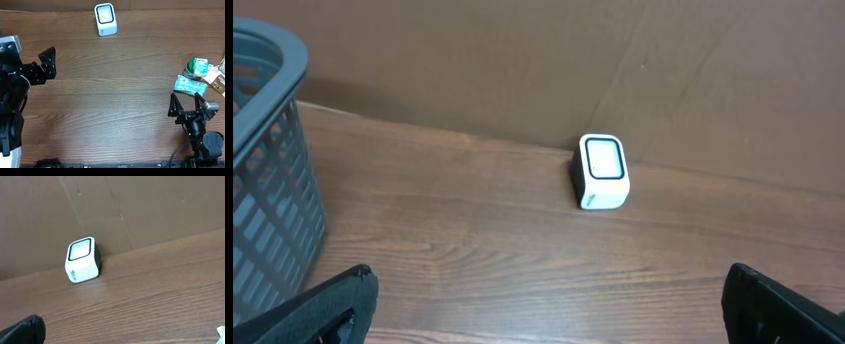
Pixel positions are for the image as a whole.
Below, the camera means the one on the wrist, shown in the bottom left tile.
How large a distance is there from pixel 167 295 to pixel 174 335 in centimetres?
10.0

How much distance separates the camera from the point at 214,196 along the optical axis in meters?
0.50

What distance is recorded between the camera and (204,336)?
0.27m

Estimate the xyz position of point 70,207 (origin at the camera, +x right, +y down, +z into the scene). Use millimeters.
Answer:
(-134, -170, 642)

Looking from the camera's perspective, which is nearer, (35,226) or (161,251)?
(161,251)

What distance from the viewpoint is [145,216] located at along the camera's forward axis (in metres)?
0.59

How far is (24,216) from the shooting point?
2.335ft

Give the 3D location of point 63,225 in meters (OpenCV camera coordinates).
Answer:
(-0.162, -0.116, 0.684)

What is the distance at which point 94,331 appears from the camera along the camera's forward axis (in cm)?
37.9

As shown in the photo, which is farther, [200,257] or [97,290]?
[97,290]

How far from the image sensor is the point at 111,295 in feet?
1.51

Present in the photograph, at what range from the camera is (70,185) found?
0.60 m

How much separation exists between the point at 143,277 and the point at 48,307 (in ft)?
0.84

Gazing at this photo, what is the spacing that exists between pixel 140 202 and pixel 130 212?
1.74 inches

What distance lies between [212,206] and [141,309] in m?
0.36

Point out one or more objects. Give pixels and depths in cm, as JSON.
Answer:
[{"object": "scanner", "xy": [82, 260], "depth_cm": 55.5}]

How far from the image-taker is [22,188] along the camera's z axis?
656mm

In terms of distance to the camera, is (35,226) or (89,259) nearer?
(89,259)
